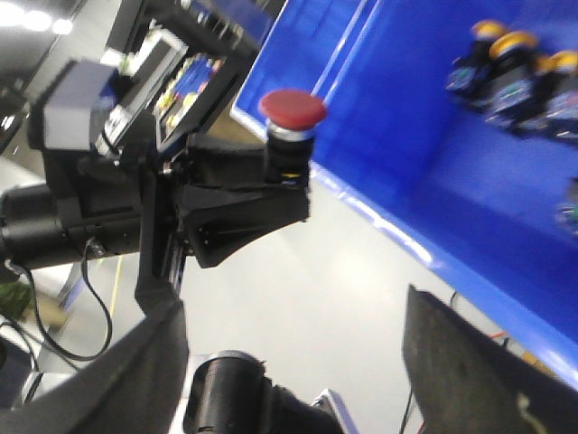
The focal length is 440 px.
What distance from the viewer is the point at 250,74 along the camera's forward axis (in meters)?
0.93

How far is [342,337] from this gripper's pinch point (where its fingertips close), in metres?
1.59

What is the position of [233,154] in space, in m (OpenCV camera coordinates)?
(-0.035, -0.034, 0.292)

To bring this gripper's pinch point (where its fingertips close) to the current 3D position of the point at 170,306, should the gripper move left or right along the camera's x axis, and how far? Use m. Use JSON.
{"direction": "left", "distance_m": 0.031}

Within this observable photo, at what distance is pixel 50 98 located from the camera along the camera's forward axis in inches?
9.19

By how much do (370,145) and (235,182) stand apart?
262mm

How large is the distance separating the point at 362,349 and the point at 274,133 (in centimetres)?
140.7

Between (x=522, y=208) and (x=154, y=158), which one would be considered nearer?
(x=154, y=158)

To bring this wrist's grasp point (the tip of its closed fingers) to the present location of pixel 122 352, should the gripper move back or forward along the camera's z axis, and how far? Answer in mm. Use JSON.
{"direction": "back", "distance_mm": 30}

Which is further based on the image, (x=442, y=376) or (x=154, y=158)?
(x=154, y=158)

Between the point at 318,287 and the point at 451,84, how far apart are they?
1503 millimetres

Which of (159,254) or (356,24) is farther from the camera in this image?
(356,24)

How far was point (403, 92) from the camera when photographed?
0.52 metres

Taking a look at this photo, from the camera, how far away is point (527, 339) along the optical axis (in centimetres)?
19.5

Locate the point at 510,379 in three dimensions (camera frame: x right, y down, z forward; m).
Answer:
(0.037, 0.028, 0.074)

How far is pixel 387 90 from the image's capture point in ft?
1.67

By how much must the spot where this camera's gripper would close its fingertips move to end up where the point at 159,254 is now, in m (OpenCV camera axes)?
(-0.072, -0.006, 0.126)

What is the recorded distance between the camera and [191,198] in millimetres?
256

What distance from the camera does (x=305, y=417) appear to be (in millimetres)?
463

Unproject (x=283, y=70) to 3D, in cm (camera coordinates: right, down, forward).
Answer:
(-0.7, -28.7, 94.3)

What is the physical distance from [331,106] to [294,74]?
0.49 metres

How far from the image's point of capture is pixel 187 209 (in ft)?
0.82

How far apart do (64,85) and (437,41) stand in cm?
41.3

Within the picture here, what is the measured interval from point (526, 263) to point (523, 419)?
374 millimetres

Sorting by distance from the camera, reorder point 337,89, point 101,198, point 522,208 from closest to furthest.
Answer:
point 101,198
point 522,208
point 337,89

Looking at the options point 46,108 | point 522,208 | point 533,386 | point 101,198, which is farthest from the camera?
point 522,208

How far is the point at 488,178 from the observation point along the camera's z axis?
18.45 inches
